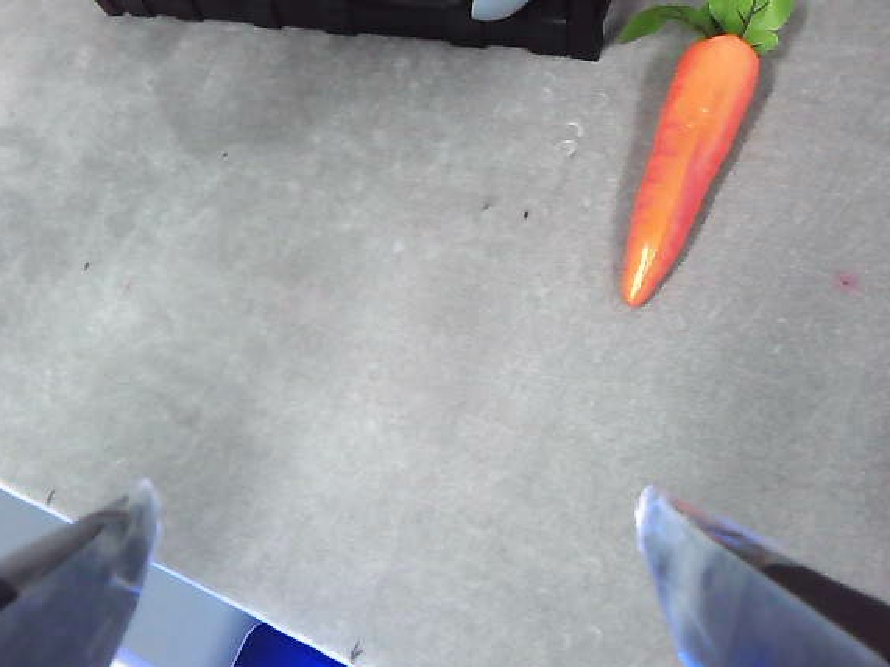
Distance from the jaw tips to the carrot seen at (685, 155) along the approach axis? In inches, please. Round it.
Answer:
9
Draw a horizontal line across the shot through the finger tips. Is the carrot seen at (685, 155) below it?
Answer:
no
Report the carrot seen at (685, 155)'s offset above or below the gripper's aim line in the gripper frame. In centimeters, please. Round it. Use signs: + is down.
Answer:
-5
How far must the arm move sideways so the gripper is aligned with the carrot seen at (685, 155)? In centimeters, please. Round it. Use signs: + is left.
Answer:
-14
